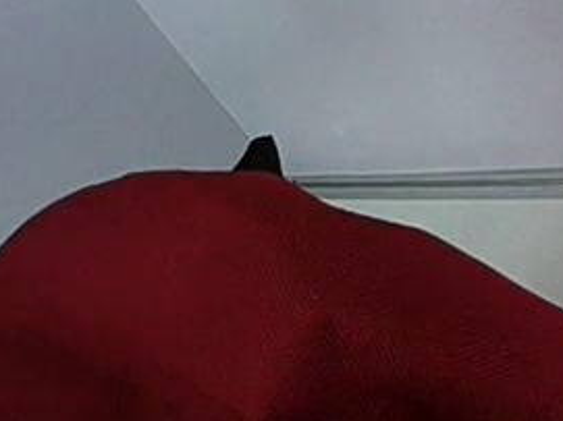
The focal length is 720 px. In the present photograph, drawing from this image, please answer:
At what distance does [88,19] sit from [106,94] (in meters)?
0.09

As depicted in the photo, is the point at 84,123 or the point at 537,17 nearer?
the point at 537,17

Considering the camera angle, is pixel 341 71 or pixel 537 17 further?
pixel 341 71

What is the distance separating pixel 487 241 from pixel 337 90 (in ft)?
0.77

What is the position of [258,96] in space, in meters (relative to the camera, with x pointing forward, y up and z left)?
(0.842, 0.135, 0.027)

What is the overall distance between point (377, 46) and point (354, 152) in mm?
184

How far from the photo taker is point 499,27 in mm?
561

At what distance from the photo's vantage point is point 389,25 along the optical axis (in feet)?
2.07

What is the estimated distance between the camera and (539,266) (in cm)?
57.5

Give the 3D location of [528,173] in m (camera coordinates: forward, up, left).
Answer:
(0.678, 0.033, -0.243)

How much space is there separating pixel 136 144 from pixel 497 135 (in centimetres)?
42.3

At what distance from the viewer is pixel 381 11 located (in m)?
0.62

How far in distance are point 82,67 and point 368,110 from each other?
33.1 cm

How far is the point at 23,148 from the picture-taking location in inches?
29.36

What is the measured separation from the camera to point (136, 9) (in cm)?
83.7

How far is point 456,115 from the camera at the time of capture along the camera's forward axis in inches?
26.64

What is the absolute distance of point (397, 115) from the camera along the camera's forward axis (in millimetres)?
728

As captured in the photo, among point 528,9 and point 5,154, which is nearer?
point 528,9

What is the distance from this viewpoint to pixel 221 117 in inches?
36.58

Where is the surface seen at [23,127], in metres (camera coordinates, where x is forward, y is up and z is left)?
(0.745, 0.087, 0.282)

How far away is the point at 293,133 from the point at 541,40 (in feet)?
1.23
